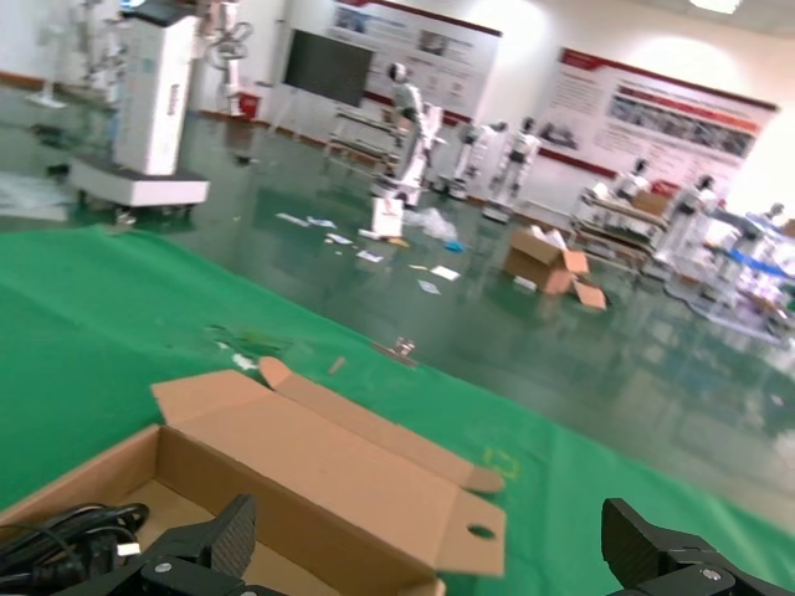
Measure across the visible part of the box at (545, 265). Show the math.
True size ≈ 57.4 cm
Endpoints: (509, 251), (574, 277)
Apparent size = √((574 - 509)² + (277 - 251)²) = 70 px
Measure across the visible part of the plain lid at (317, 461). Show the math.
True size ≈ 31.7 cm
Endpoints: (167, 382), (504, 559)
Apparent size = √((504 - 167)² + (559 - 382)²) = 381 px
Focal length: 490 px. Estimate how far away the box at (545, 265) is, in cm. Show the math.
Distance = focal length · true size / apparent size = 490 · 57.4 / 70 = 401.8 cm
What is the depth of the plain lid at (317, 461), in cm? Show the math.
Distance = focal length · true size / apparent size = 490 · 31.7 / 381 = 40.8 cm
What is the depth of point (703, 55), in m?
5.504
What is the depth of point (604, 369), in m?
3.154
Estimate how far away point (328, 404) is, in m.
0.552
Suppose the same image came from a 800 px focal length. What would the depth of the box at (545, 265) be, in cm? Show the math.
Distance = focal length · true size / apparent size = 800 · 57.4 / 70 = 656.0 cm
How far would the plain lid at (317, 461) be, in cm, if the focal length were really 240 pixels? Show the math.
Distance = focal length · true size / apparent size = 240 · 31.7 / 381 = 20.0 cm
